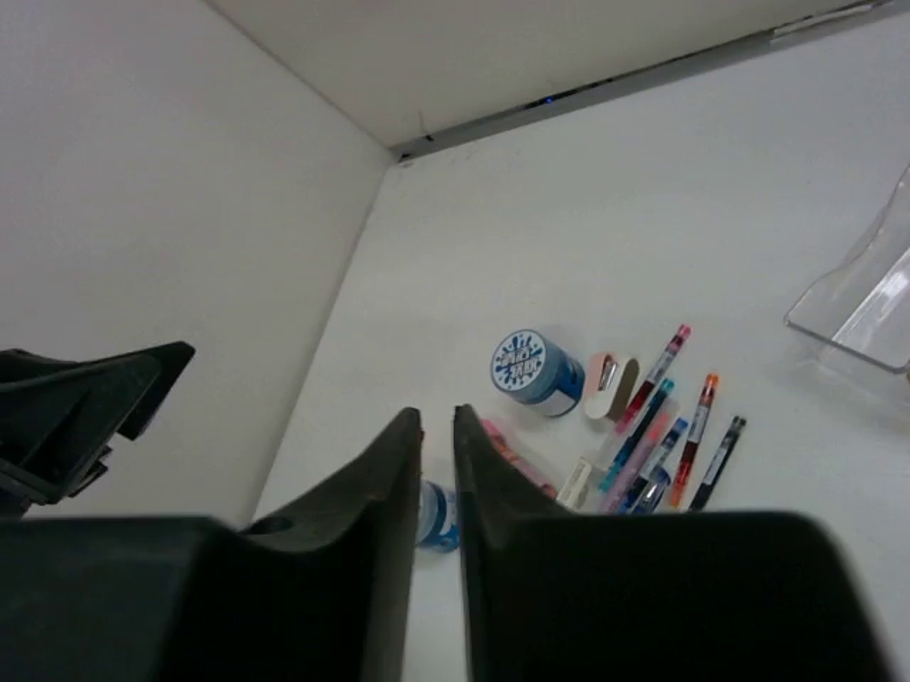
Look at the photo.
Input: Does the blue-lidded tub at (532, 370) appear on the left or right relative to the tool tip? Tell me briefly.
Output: From the hand's current position, the blue-lidded tub at (532, 370) is to the right.
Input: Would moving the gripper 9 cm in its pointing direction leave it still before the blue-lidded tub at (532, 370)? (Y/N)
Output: Y.
